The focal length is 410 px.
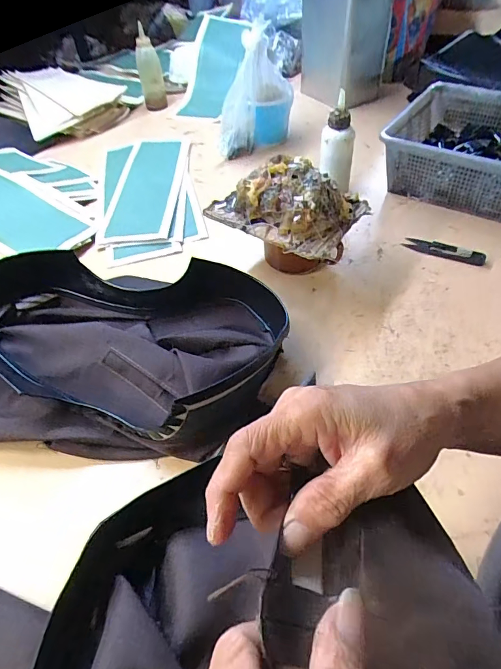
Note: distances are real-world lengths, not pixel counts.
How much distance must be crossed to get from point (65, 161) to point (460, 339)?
2.384 feet

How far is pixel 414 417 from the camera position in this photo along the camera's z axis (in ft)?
0.59

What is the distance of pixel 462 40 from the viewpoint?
84.0 cm

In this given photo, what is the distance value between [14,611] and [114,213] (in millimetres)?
541

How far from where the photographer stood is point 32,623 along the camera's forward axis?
28.2 cm

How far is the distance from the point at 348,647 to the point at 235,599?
18.2 centimetres

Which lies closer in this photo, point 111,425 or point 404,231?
point 111,425

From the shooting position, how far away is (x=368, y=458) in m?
0.17

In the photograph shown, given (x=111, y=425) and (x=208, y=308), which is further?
(x=208, y=308)

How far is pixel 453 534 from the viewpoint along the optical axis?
1.023 feet

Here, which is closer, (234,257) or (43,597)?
(43,597)

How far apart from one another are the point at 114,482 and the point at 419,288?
1.289 ft

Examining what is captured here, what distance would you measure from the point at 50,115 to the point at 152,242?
0.51 meters

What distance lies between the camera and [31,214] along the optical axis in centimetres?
63.2

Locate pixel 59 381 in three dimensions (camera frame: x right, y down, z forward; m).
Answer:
(-0.190, 0.047, 0.403)

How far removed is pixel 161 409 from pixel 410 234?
40.8 cm

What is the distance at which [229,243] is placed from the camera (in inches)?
22.80

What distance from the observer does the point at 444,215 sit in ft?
1.92

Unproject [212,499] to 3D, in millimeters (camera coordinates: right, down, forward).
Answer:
(-15, 67, 166)

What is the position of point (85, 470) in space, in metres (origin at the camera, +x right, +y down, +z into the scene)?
(-0.149, 0.122, 0.365)

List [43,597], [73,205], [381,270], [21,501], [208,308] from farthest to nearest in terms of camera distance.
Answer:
[73,205], [381,270], [208,308], [21,501], [43,597]

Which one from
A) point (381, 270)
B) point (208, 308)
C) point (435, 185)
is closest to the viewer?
point (208, 308)

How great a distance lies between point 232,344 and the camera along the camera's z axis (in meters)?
0.43
